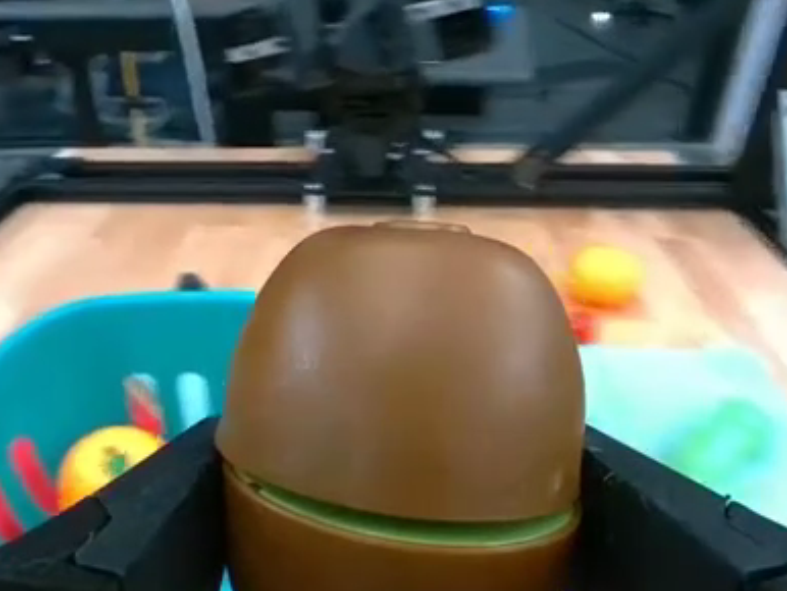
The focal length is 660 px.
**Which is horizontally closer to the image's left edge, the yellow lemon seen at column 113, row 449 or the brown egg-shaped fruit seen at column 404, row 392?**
The yellow lemon

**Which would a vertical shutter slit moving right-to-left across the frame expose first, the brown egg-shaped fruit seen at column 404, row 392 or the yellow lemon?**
The brown egg-shaped fruit

